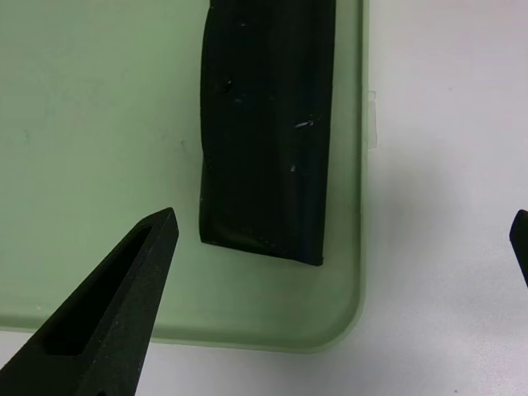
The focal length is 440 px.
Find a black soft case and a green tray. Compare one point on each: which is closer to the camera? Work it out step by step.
Black soft case: pixel (265, 128), depth ≈ 20.4 cm
Green tray: pixel (8, 167), depth ≈ 28.4 cm
Comparison: 20.4 < 28.4
Closer to the camera: black soft case
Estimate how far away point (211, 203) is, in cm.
22.5
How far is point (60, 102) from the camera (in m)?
0.27
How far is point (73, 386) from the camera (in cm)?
6.6
